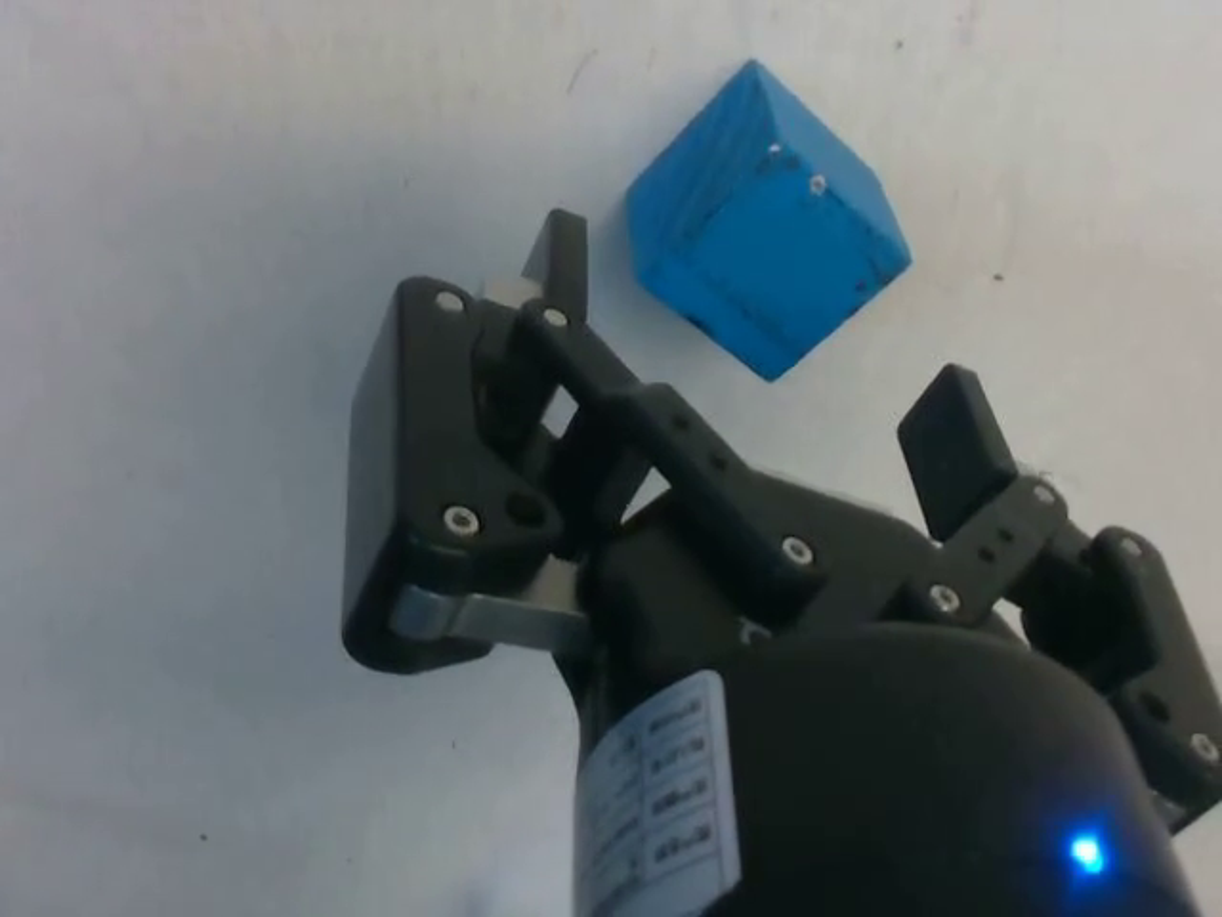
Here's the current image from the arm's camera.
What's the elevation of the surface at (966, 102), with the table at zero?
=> About 0 mm.
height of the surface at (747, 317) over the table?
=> About 51 mm.
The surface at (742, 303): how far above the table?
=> About 52 mm.
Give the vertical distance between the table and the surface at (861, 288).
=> About 52 mm.
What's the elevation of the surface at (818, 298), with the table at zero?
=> About 52 mm.
